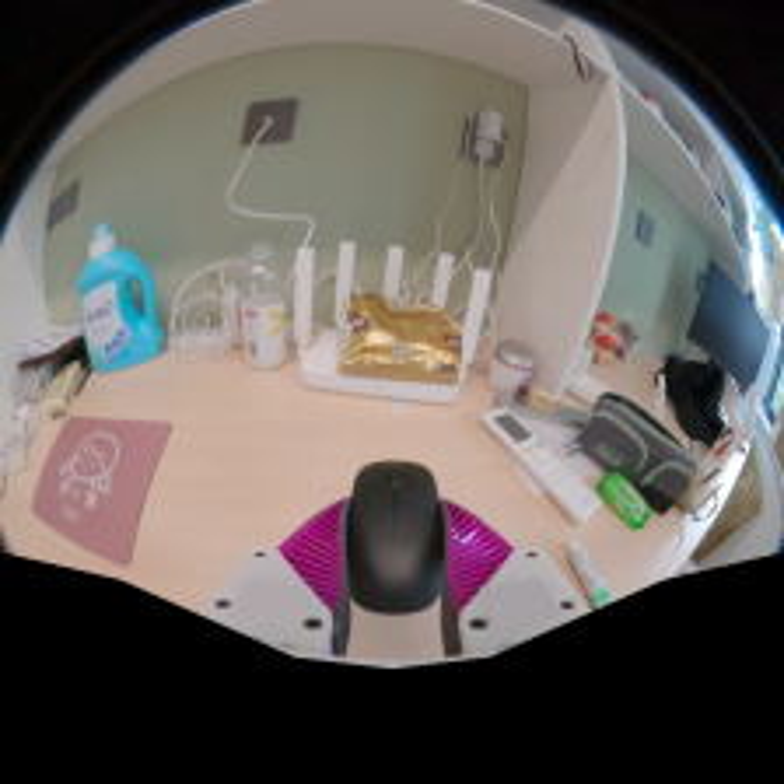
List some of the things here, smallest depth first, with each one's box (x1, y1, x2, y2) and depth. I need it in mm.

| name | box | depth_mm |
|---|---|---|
| white marker pen | [567, 539, 609, 609] | 218 |
| green packet | [598, 472, 651, 528] | 291 |
| white remote control | [483, 410, 602, 525] | 335 |
| clear plastic bottle | [242, 262, 287, 371] | 389 |
| gold foil package | [340, 294, 462, 385] | 389 |
| glass jar | [490, 340, 536, 406] | 432 |
| white wifi router | [294, 242, 490, 402] | 434 |

